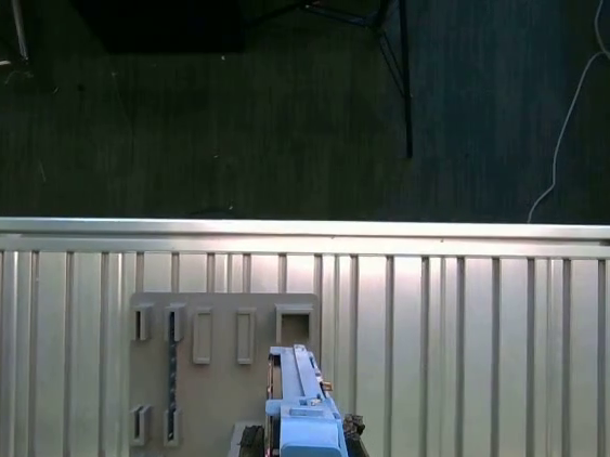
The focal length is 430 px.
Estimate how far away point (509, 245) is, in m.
0.474
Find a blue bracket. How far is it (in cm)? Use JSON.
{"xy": [311, 422], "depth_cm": 13.3}
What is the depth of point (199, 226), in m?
0.474
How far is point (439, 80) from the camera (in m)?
1.305
